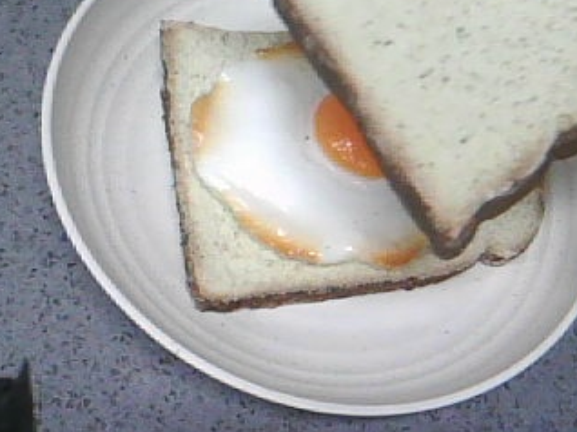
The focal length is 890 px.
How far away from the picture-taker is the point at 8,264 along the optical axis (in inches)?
11.38

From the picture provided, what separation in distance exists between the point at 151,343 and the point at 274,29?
0.439 feet

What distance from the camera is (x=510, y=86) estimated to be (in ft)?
0.738

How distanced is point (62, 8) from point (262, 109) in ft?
0.309

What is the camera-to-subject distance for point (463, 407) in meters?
0.296

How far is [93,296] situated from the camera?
0.290 m

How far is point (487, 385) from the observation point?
274 millimetres

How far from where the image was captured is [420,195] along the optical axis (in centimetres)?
22.0

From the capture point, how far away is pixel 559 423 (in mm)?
299

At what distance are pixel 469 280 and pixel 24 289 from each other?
0.497ft

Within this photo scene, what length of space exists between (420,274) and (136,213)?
98 mm

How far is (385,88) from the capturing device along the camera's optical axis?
0.732ft

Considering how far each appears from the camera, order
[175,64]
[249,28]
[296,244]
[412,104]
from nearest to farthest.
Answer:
[412,104], [296,244], [175,64], [249,28]

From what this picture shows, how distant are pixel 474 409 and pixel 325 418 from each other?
5.1 centimetres

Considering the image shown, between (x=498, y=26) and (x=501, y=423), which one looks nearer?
(x=498, y=26)

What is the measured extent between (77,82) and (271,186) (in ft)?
0.249

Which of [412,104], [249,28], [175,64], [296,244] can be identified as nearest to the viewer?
[412,104]

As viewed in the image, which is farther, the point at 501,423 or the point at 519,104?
the point at 501,423

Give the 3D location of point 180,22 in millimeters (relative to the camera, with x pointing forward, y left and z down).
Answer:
(326, 39, -70)

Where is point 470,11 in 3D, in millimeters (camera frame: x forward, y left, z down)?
(230, -47, -53)

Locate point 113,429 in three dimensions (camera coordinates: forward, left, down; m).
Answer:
(0.271, 0.053, 0.065)

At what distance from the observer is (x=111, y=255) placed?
0.927ft
